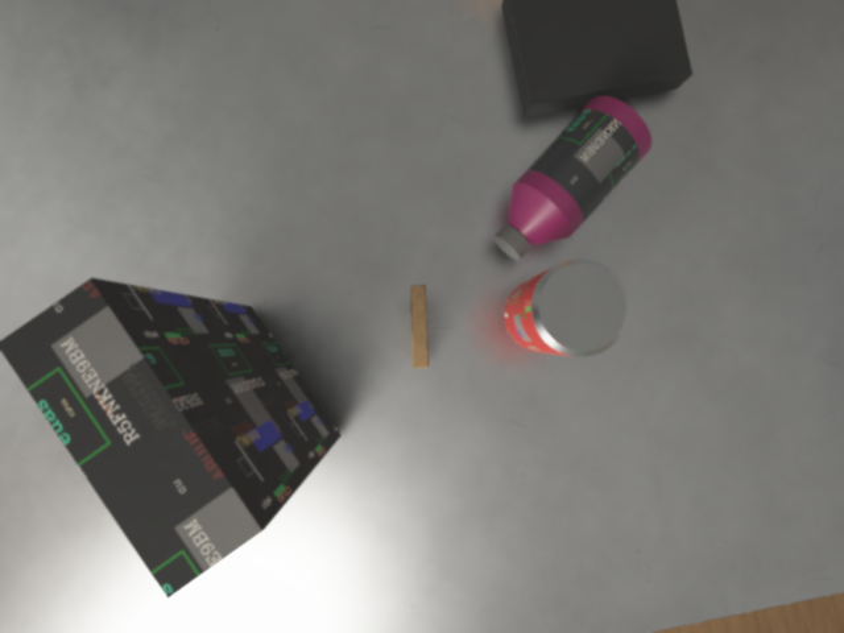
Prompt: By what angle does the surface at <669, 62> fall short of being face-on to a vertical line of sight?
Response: 0°

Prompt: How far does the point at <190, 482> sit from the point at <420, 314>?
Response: 195 mm

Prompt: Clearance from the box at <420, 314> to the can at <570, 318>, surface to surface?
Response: 70 mm

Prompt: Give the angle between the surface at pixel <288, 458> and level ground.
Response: 90°

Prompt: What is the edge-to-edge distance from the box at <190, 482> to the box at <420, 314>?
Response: 91 mm

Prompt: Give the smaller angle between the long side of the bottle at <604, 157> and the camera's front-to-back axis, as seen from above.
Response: 43°

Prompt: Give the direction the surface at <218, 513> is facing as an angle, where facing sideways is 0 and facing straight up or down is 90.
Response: 90°

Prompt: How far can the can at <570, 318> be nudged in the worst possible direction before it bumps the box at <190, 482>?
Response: 175 mm

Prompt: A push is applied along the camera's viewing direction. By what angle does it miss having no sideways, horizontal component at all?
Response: 2°

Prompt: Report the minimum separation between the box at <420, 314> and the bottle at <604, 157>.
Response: 74 mm

